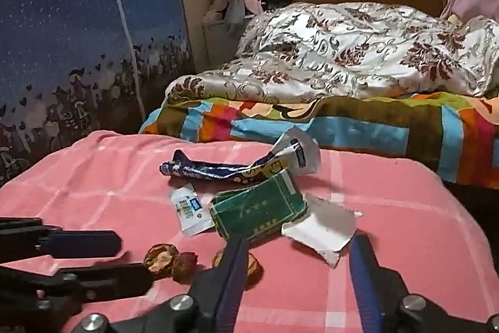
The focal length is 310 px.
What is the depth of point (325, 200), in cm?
21.6
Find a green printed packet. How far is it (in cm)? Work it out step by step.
Position in the image: (255, 212)
Endpoints: (215, 226), (299, 191)
Size in pixels = sqrt((299 - 215)^2 + (226 - 191)^2) = 91 px
Real size: about 6.2 cm
Depth = focal length * real size / size in pixels = 310 * 6.2 / 91 = 21.1 cm
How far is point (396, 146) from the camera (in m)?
0.595
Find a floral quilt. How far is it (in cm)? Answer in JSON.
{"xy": [299, 51], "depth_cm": 108.7}
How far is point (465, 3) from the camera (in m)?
1.263
